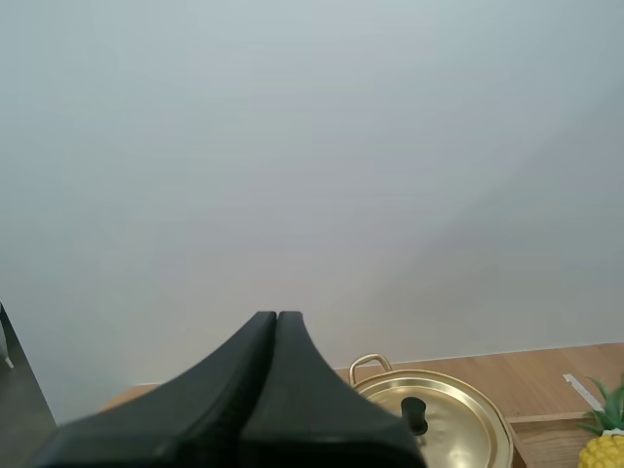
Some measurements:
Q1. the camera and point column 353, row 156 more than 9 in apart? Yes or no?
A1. yes

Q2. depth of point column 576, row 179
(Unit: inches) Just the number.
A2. 19.2

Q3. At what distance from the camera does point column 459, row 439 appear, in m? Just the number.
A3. 0.346

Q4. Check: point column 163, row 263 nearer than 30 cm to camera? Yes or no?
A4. no

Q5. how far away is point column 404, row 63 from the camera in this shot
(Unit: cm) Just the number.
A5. 43.9

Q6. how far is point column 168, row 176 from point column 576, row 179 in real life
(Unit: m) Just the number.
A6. 0.528

